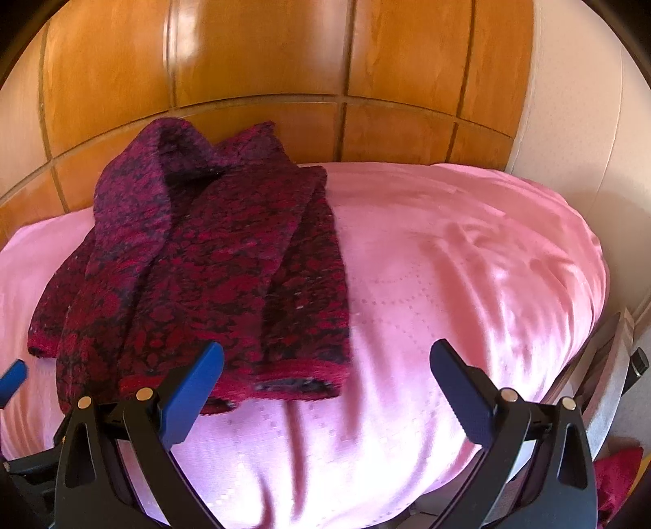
Q1. which one closer to camera, the surface at <348, 406> or the surface at <203, 112>?
A1. The surface at <348, 406>

Q2. Guess how far the surface at <240, 476> is from the lens.
A2. 111 mm

Q3. Estimate the camera's range to the surface at <222, 79>.
A3. 374 mm

Q4. Which one's further back, the surface at <225, 117> or the surface at <361, 390>?
A4. The surface at <225, 117>

